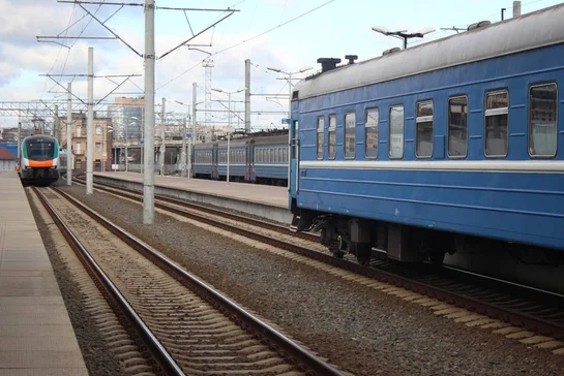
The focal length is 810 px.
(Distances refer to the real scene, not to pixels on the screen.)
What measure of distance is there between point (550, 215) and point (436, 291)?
309cm

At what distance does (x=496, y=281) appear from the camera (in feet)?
38.0

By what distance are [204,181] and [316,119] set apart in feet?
148

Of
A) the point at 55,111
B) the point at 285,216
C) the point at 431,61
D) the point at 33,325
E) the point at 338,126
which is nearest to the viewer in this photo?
the point at 33,325

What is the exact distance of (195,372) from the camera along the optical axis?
7.51 m

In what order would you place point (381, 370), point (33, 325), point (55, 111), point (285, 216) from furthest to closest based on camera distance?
point (55, 111) → point (285, 216) → point (33, 325) → point (381, 370)

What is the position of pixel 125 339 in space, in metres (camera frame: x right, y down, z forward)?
(-1.74, 1.69, 9.02)

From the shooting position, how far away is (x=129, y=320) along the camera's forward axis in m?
9.77

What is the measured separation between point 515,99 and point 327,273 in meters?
5.84

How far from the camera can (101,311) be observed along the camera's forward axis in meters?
10.7

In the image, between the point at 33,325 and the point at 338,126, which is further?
the point at 338,126

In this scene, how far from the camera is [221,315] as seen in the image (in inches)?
407

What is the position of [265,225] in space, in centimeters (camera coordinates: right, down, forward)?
(-48, 109, 2323)

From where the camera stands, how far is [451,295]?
1055 cm

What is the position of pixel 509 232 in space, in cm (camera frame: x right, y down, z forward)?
(250, 50, 886)

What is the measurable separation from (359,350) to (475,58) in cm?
383

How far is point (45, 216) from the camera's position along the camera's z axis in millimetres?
29120

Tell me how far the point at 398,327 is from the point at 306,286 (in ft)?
10.9

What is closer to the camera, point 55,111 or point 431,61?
point 431,61

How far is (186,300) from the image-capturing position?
1162 cm

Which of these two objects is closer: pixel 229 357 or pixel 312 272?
pixel 229 357

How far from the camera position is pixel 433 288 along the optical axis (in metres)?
11.1

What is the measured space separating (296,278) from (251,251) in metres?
3.98
